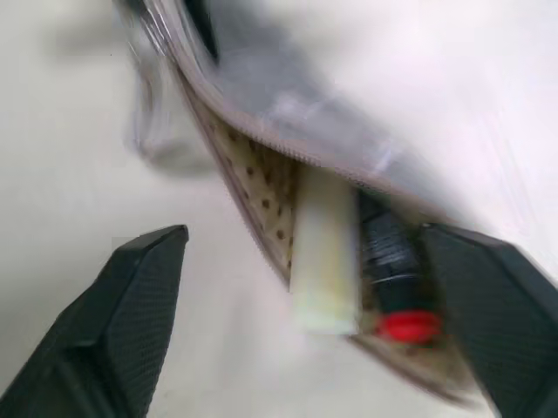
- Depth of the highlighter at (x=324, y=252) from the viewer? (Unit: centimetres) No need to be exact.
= 16
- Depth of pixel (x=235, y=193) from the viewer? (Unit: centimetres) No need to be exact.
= 15
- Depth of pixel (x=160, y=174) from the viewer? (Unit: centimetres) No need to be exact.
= 18
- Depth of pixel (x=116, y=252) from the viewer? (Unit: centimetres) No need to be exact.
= 7
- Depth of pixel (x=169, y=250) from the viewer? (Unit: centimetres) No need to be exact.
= 9
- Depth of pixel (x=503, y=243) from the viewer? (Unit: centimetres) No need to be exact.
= 8
